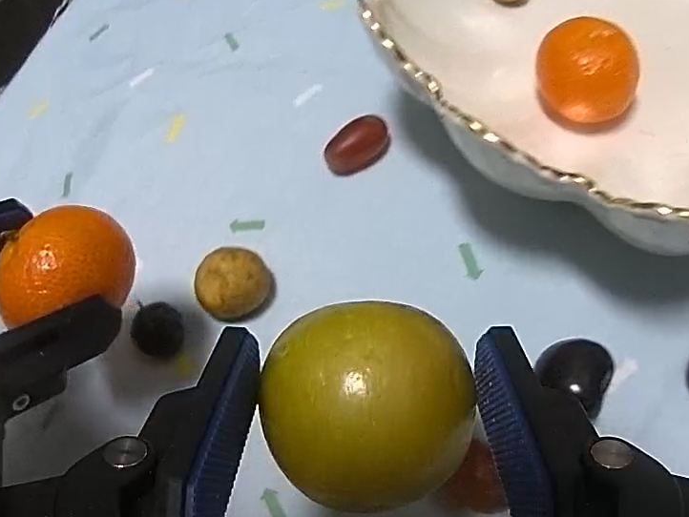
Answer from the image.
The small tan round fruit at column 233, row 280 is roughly 27 millimetres across.
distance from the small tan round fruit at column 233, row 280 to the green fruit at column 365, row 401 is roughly 110 millimetres
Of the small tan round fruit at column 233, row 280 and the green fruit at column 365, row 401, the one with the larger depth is the small tan round fruit.
